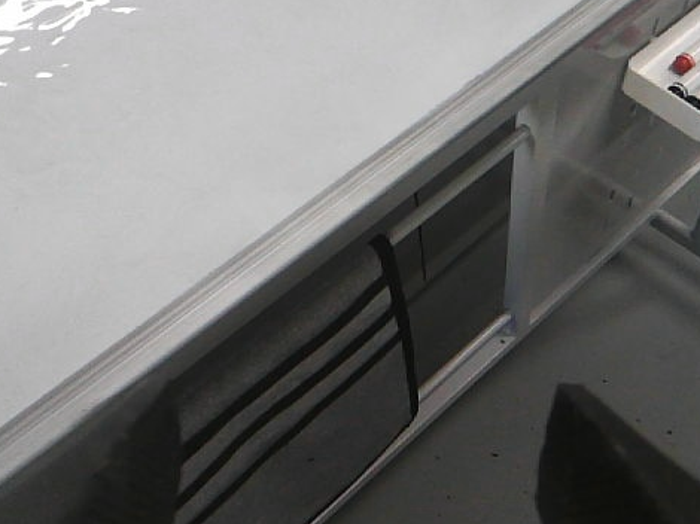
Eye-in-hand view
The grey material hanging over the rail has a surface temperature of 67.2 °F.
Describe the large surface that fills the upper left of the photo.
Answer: It is a shiny, pale grey-white surface with a metal-like edge.
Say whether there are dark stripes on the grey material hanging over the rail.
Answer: Yes, there are.
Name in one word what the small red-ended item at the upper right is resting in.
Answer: Tray
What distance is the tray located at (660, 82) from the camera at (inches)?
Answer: 21.8
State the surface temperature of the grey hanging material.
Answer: 67.2 °F
